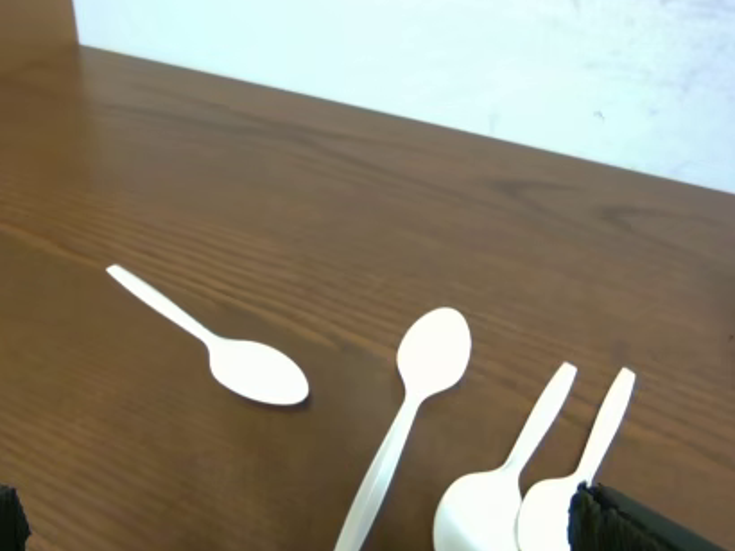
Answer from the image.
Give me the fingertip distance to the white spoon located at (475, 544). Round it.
17cm.
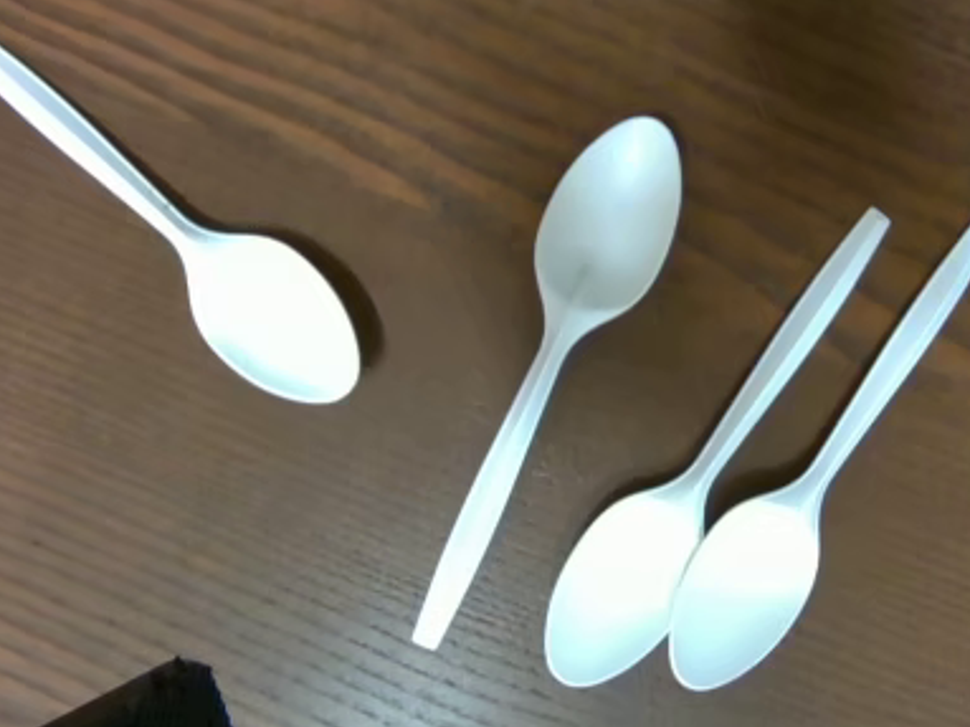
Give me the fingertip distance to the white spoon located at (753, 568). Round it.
15cm.
